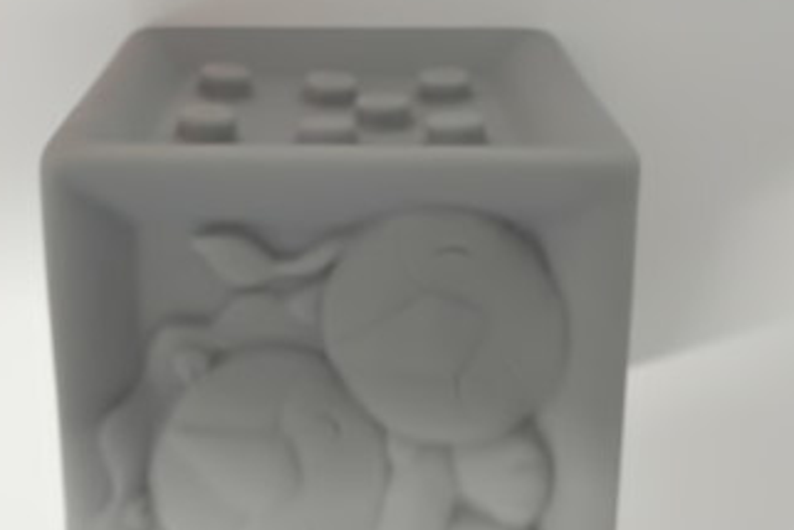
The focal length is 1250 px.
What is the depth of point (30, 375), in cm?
17.7
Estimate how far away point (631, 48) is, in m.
0.163
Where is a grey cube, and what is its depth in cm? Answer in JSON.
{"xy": [342, 246], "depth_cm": 11.8}
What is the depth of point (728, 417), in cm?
17.9
